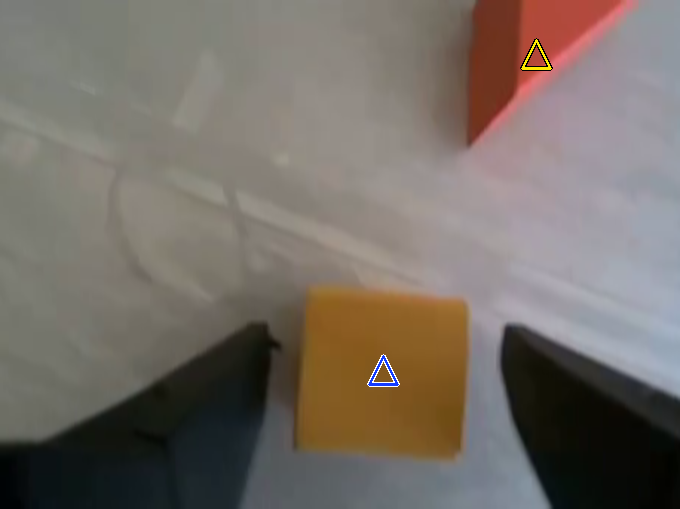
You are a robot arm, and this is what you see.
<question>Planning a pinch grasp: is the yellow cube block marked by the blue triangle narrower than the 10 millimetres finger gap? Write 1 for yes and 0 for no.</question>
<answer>0</answer>
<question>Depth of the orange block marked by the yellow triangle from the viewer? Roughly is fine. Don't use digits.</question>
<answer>Ninety-seven millimetres.</answer>
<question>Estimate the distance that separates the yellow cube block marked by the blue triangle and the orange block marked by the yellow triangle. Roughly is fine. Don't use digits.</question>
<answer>Seventy millimetres.</answer>
